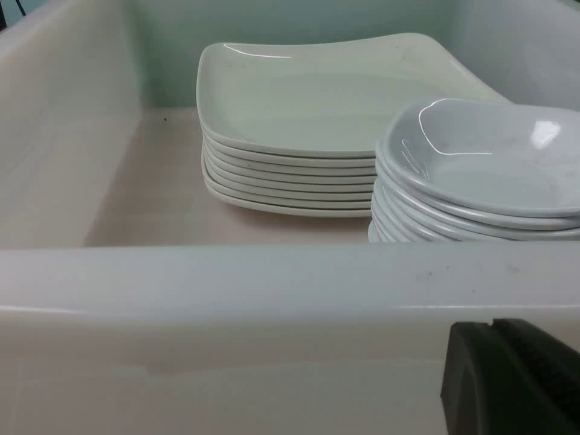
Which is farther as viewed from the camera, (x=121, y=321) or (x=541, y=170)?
(x=541, y=170)

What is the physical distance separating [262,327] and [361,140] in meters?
0.325

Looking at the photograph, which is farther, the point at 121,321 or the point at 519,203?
the point at 519,203

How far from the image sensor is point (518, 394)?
0.090 m

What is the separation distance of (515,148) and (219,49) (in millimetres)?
307

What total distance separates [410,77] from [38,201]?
350 mm

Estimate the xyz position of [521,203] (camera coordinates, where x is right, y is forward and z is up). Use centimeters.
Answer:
(12.1, 28.9, 0.7)

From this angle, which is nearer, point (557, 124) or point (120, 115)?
point (557, 124)

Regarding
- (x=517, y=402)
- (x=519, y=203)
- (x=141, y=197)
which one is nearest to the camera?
(x=517, y=402)

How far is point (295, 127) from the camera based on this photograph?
1.485ft

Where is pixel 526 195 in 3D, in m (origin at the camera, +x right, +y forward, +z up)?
(0.127, 0.297, 0.012)

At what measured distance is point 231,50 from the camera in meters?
0.536

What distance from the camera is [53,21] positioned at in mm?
387

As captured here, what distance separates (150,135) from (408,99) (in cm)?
25.8

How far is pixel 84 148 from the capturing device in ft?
1.398

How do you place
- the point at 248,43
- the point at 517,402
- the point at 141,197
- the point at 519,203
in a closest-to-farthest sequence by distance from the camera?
the point at 517,402 → the point at 519,203 → the point at 141,197 → the point at 248,43

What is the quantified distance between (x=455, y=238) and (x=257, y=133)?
8.44 inches

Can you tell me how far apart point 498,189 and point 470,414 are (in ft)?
0.752

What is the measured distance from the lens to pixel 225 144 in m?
0.367

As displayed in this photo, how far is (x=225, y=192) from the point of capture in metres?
0.395

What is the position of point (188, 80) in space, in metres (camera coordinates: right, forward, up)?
(-0.112, 0.606, 0.152)

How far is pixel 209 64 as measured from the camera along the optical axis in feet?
1.663

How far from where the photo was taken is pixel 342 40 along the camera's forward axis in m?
0.587
